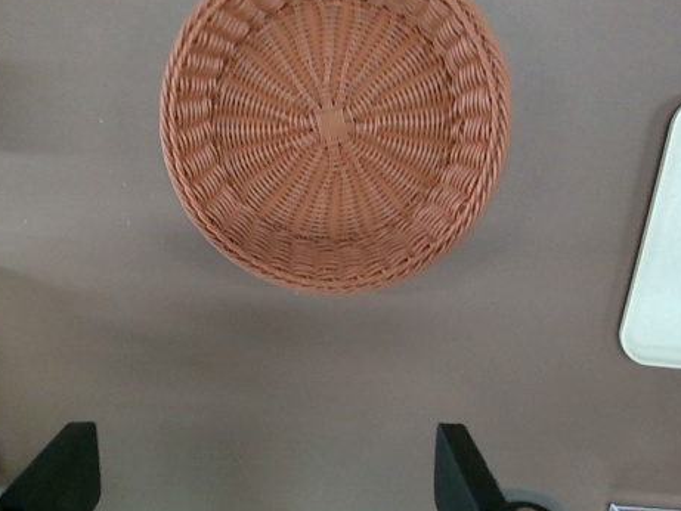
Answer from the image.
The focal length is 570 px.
Tell which is farther away: the surface at (442, 485) or the surface at (333, 59).
the surface at (333, 59)
depth from camera for the surface at (107, 141)
Measure in cm.
around 53.3 centimeters
What's the distance from my viewpoint to the surface at (188, 146) (cm)?
around 49.5 centimeters
Estimate depth: the surface at (216, 228). Measure in cm.
around 50.0 centimeters
